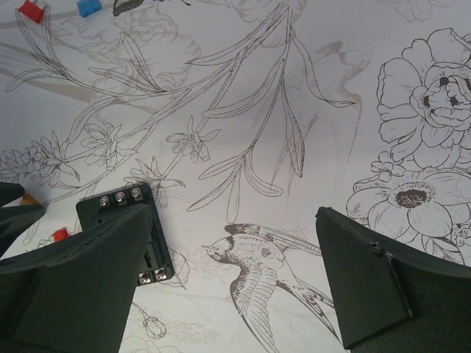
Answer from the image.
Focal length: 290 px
Operator: Is the red fuse at 33,11 positioned to the left or right of the gripper in this frame?
Robot: left
Operator: How much more forward travel do the fingers need to be level with the red fuse at 33,11? Answer in centimeters. Just the number.
Robot: 19.0
